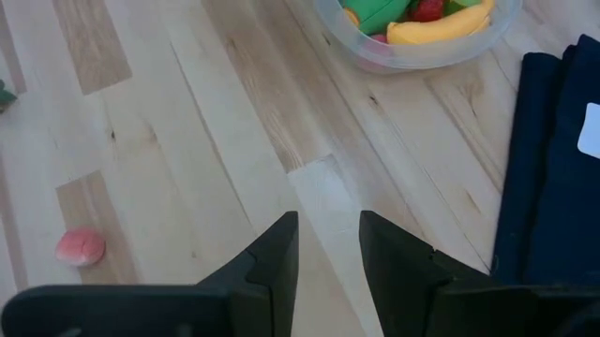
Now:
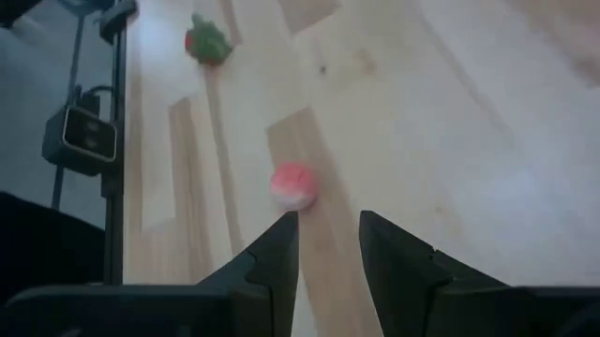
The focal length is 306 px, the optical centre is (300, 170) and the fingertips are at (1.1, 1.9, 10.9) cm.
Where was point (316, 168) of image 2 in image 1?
[104, 230]
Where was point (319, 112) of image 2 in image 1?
[108, 178]
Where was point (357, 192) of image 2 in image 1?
[140, 247]
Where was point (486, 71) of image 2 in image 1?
[233, 153]
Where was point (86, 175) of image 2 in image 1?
out of view
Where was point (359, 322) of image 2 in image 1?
out of view
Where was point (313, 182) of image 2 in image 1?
[99, 244]
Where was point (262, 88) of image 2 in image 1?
[52, 147]
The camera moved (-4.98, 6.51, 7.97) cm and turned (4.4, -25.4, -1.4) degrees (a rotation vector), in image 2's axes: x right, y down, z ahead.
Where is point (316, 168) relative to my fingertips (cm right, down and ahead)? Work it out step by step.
Match in image 1: (104, 230)
Lens distortion: small
Without the rotation = (104, 230) rotated by (-4.4, 25.4, 1.4) degrees = (258, 241)
Parallax in y = 241 - 168 = 73 px
Pixels from centre = 241 - 170 = 71 px
Depth = (focal length * move down - pixels from centre * move ahead) / parallax = (306 * 6.51 - 71 * 7.97) / 73 = (1992.06 - 565.87) / 73 = 1426.19 / 73 = 19.5 cm
Right of the camera = (x - centre x) * depth / focal length = (316 - 300) * 19.5 / 306 = 1.0 cm
Down from the camera = (y - centre y) * depth / focal length = (168 - 170) * 19.5 / 306 = -0.1 cm
Offset = (right, down, depth) - fingertips = (1.0, -0.1, 19.5) - (1.1, 1.9, 10.9) = (-0.1, -2.0, 8.6) cm
Between the fingers? no
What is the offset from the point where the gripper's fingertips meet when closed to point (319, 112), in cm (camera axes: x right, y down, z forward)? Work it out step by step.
Match in image 1: (108, 178)
Lens distortion: small
Without the rotation = (108, 178) rotated by (-4.4, 25.4, 1.4) degrees = (263, 197)
Parallax in y = 197 - 112 = 85 px
Pixels from centre = 197 - 170 = 27 px
Depth = (focal length * move down - pixels from centre * move ahead) / parallax = (306 * 6.51 - 27 * 7.97) / 85 = (1992.06 - 215.19) / 85 = 1776.87 / 85 = 20.9 cm
Right of the camera = (x - centre x) * depth / focal length = (319 - 300) * 20.9 / 306 = 1.3 cm
Down from the camera = (y - centre y) * depth / focal length = (112 - 170) * 20.9 / 306 = -4.0 cm
Offset = (right, down, depth) - fingertips = (1.3, -4.0, 20.9) - (1.1, 1.9, 10.9) = (0.2, -5.9, 10.0) cm
Between the fingers? no
